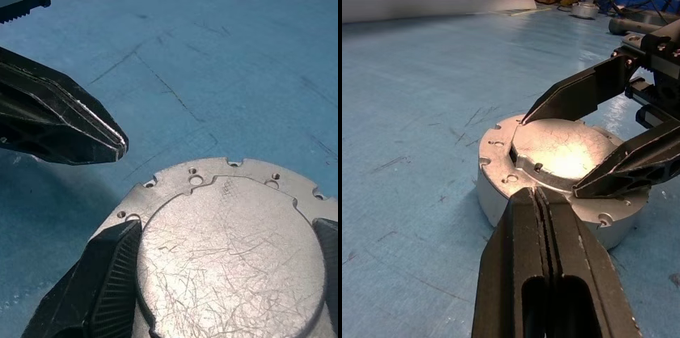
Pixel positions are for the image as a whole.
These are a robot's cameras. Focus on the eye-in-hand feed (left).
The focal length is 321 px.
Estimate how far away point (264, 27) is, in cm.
25.7
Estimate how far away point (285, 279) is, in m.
0.089
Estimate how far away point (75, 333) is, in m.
0.060
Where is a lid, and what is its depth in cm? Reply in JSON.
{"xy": [230, 271], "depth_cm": 9.0}
